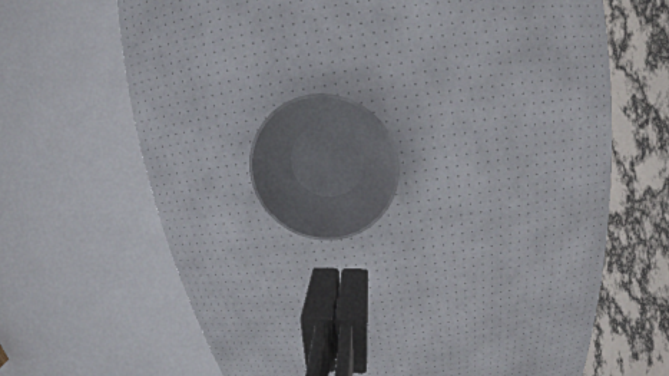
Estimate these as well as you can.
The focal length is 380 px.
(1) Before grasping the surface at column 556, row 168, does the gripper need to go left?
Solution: no
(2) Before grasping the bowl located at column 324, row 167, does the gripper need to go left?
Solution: yes
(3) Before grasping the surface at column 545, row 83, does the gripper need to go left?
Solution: no
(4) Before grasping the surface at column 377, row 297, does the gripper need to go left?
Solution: no
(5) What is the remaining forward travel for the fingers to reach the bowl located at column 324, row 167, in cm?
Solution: Around 23.8 centimetres forward.
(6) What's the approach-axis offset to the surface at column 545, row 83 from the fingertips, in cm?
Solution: 23.9 centimetres from the fingertips.
